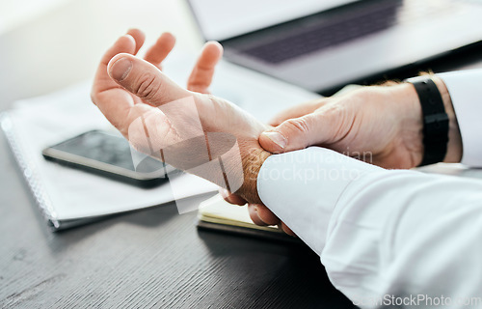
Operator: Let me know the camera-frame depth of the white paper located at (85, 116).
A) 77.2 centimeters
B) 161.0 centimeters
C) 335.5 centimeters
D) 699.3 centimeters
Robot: A
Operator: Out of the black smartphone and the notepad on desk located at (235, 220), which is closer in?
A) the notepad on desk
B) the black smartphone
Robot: A
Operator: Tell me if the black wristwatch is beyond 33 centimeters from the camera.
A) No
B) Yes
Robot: B
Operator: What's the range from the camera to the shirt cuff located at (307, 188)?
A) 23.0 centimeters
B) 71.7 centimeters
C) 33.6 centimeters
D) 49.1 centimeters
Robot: D
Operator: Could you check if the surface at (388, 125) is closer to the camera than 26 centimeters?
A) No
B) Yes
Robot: A
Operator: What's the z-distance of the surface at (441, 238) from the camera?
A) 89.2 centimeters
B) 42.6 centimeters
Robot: B
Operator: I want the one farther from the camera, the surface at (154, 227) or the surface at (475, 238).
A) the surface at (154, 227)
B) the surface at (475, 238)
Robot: A
